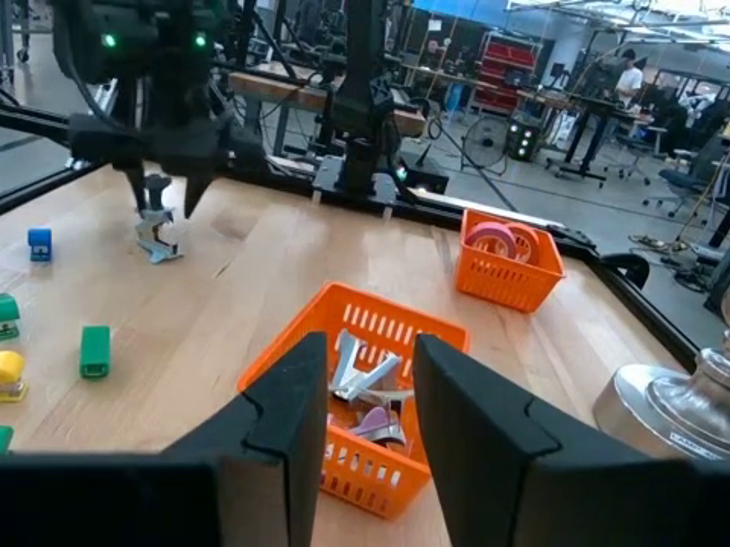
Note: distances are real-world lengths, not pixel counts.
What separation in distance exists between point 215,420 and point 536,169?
170.81 inches

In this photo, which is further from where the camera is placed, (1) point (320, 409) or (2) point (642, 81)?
(2) point (642, 81)

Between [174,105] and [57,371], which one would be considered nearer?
[57,371]

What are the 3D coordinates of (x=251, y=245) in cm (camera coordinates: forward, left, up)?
(53.3, 12.5, 3.1)

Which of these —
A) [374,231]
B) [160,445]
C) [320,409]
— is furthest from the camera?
[374,231]

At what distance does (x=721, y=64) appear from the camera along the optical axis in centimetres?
369.2

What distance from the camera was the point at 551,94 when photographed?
3923 millimetres

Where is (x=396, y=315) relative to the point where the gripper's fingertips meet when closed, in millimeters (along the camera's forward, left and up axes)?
(264, -20, -13)

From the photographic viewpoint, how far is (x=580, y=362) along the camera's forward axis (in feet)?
1.582

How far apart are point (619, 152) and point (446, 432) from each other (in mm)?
4890

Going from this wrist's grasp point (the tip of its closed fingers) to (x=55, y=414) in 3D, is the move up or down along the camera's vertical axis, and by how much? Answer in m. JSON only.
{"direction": "down", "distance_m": 0.063}

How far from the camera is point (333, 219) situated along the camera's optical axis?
670 millimetres

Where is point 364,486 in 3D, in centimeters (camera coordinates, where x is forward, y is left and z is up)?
(25.6, 0.1, -11.1)

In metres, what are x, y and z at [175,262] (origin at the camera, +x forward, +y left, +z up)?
(0.462, 0.183, 0.011)

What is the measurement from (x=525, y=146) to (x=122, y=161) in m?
4.001

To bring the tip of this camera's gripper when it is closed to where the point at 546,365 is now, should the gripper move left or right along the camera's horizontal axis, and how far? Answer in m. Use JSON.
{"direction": "right", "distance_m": 0.163}

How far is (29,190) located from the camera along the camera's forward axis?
1.689ft

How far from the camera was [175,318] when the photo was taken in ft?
1.253

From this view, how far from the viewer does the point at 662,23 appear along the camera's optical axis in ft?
12.032

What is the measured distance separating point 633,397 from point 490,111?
12.705 feet

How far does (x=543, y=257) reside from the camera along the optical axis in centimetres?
60.0

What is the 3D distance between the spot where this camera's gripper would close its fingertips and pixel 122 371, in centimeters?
26.5

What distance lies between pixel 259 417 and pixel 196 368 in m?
0.293

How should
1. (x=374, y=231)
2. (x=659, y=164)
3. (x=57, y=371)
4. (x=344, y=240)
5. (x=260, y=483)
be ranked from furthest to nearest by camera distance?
(x=659, y=164), (x=374, y=231), (x=344, y=240), (x=57, y=371), (x=260, y=483)

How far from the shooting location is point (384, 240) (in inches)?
25.43

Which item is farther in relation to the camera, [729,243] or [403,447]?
[729,243]

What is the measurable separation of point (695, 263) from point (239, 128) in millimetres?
4077
